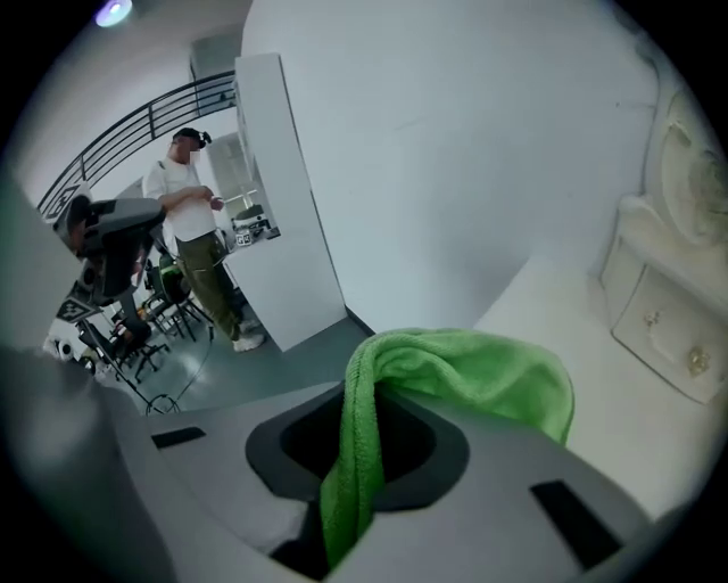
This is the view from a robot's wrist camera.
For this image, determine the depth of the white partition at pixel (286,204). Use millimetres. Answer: 839 mm.
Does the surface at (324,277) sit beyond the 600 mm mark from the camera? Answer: Yes.
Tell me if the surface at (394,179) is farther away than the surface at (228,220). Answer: No.
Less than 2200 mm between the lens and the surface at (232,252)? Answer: Yes.
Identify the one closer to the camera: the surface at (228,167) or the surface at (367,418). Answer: The surface at (367,418).
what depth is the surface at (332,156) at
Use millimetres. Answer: 555 mm.
